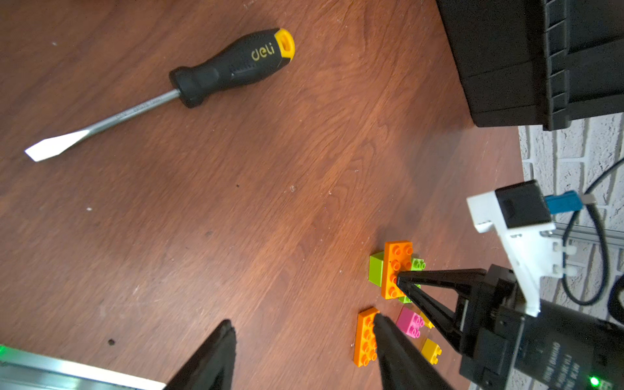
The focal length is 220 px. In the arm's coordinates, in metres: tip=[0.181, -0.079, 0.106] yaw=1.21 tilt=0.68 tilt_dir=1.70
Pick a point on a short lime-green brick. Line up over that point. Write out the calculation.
Short lime-green brick: at (376, 272)
Where the gripper would land: (234, 245)
Offset right in the image ≈ 0.165 m
Offset up in the image ≈ -0.063 m
Image right, in the arm's axes = (cos(yaw), sin(yaw)) = (cos(1.21), sin(1.21)) = (0.353, 0.936)
Image up, in the arm's axes = (-sin(yaw), cos(yaw)) = (-0.936, 0.353)
Move = offset right * image right + offset up * image up = 0.165 * (0.353, 0.936) + (-0.063) * (-0.936, 0.353) = (0.117, 0.132) m
New position = tip + move = (0.181, -0.079) + (0.117, 0.132) = (0.298, 0.053) m
Length of the move = sqrt(0.117^2 + 0.132^2) = 0.176 m
Already lined up (within 0.02 m)? 0.176 >= 0.02, so no
